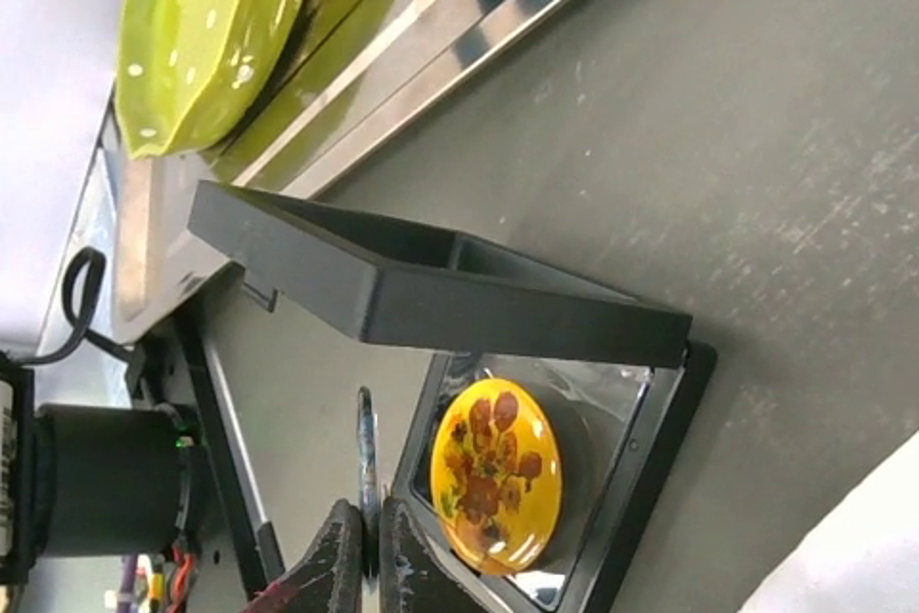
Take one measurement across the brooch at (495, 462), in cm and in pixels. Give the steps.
Physical span ~ 4.3 cm
Endpoints: (495, 378), (495, 573)
Span in pixels = 573 - 378 = 195 px
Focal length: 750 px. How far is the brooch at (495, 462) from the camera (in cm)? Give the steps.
Distance from the camera = focal length * physical span / span in pixels = 750 * 4.3 / 195 = 16.5 cm
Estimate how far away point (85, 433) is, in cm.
29.0
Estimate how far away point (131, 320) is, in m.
0.371
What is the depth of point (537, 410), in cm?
15.6
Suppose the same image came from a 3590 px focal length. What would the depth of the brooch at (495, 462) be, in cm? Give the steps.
Distance from the camera = focal length * physical span / span in pixels = 3590 * 4.3 / 195 = 79.2 cm
